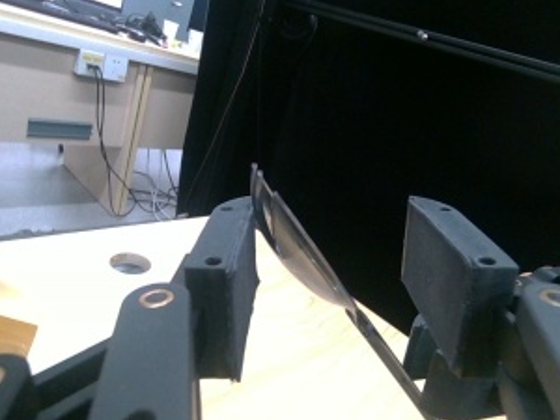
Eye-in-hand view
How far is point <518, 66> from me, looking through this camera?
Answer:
38.2 in.
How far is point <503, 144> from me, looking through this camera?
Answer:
40.6 in.
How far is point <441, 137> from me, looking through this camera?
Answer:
44.7 in.
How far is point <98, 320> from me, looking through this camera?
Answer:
15.9 in.
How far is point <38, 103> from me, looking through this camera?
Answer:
53.0 in.
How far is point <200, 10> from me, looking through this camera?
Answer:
82.8 in.
